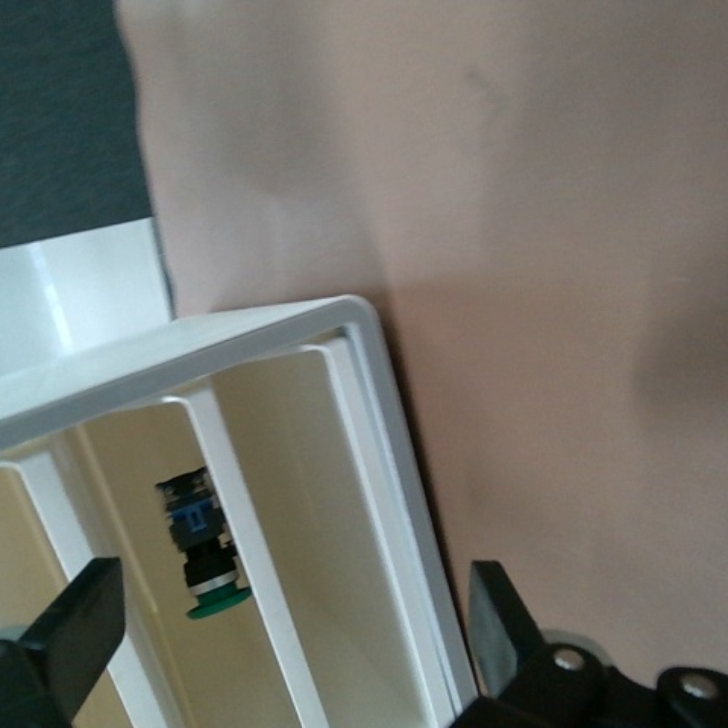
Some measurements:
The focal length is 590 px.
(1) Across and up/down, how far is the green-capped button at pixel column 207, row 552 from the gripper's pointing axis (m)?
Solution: It's 0.060 m to the left and 0.051 m down.
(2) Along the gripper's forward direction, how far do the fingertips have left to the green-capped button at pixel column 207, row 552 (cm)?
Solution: Approximately 15.4 cm.
